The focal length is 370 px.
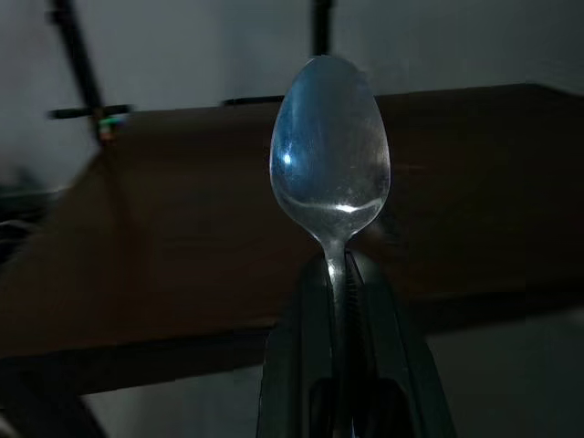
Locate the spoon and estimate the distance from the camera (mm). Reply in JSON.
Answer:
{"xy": [330, 155], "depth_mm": 121}

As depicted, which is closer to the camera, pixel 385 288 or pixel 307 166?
pixel 385 288

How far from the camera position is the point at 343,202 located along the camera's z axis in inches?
4.60

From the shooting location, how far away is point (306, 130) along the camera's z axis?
12.3cm

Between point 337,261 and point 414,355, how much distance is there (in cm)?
3.4

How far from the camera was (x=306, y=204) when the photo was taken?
0.395 feet

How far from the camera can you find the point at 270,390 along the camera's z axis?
0.219 feet

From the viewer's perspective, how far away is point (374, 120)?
12.9 centimetres

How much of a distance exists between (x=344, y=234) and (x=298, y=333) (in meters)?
0.046

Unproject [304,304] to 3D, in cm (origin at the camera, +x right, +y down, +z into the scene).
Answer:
(0.2, 2.1, 8.2)

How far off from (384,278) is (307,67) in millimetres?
81

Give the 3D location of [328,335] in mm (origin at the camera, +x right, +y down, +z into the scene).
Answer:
(7, 26, 74)

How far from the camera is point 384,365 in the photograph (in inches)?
2.71

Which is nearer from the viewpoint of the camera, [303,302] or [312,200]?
[303,302]

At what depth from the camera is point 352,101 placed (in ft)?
0.412

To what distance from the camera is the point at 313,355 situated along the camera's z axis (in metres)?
0.070

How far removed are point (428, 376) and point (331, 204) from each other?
59 mm

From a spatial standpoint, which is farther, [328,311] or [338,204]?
[338,204]
